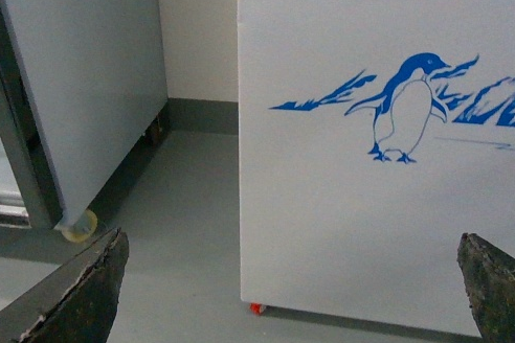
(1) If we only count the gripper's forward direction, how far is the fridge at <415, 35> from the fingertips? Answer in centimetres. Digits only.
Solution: 29.4
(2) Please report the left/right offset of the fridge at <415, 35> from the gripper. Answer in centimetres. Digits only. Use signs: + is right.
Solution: +13.2
